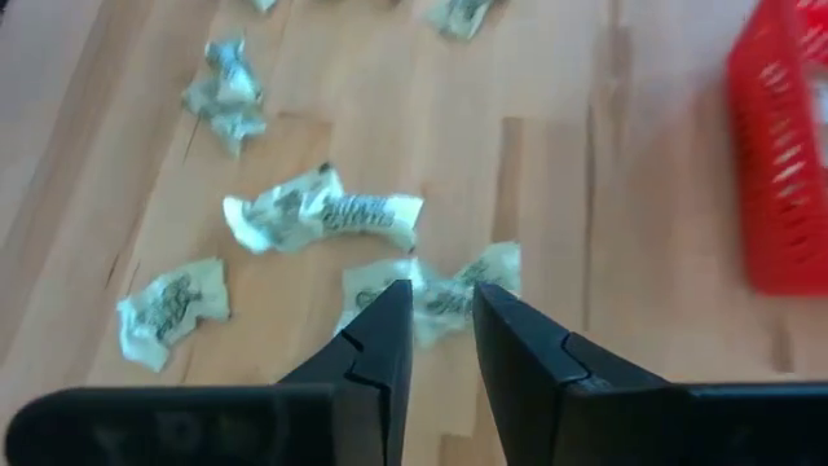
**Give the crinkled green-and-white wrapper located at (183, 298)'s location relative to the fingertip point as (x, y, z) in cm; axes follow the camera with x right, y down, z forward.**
(-11.7, 1.3, 8.6)

